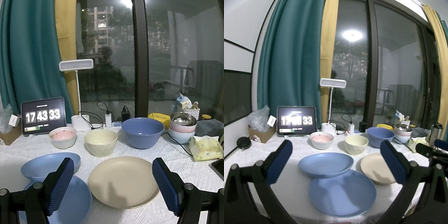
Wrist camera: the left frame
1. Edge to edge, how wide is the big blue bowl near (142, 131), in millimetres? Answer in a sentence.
The big blue bowl near (142, 131) is approximately 140 mm in width.
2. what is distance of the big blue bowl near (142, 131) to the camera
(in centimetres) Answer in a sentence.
The estimated depth of the big blue bowl near (142, 131) from the camera is 56.2 cm.
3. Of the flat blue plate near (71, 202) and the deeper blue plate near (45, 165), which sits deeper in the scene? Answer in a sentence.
Between the deeper blue plate near (45, 165) and the flat blue plate near (71, 202), the one that lies farther from the camera is the deeper blue plate.
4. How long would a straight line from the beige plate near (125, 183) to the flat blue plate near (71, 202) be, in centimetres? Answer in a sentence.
The vector from the beige plate near (125, 183) to the flat blue plate near (71, 202) has a length of 15.5 cm.
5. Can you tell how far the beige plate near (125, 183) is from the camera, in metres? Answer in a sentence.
The beige plate near (125, 183) lies at roughly 0.339 m from the camera.
